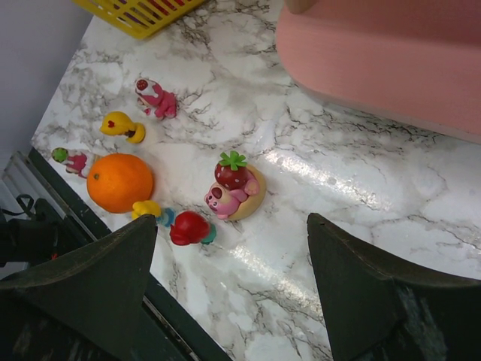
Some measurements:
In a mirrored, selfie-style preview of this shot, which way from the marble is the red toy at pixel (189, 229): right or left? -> right
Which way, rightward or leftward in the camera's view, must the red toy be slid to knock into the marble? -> rightward
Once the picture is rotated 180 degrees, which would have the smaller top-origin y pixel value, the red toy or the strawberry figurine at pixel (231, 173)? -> the red toy
